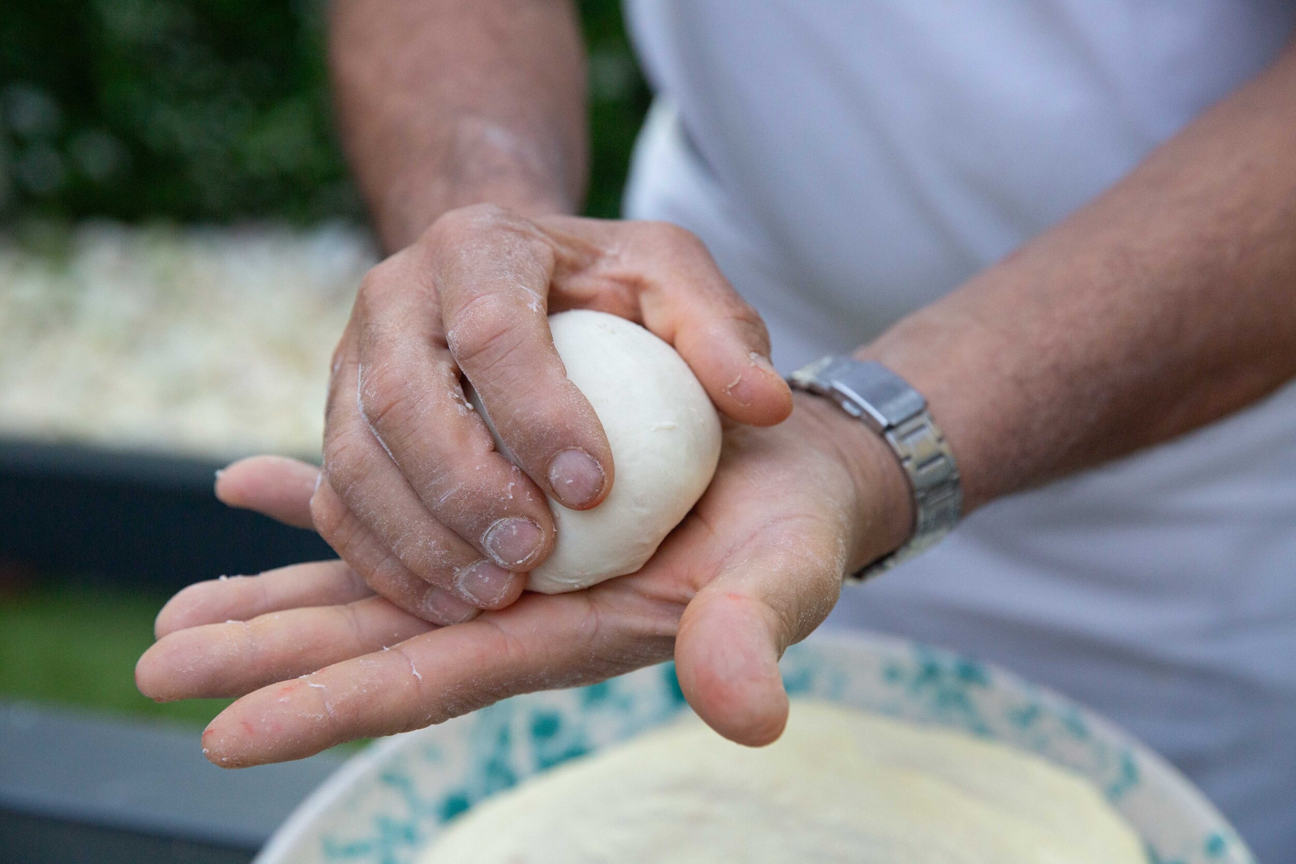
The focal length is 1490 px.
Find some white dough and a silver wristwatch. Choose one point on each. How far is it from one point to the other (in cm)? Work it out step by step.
White dough: pixel (639, 444), depth ≈ 34.3 cm
Silver wristwatch: pixel (902, 437), depth ≈ 36.2 cm
Difference in the image plane ≈ 6.4 cm
Depth difference = 36.2 - 34.3 = 1.9 cm
Straight-line distance = √(difference in the image plane² + depth difference²) = √(6.4² + 1.9²) = 6.7 cm
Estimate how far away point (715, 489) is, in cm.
35.9
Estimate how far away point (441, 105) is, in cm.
49.5
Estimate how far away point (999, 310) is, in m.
0.382
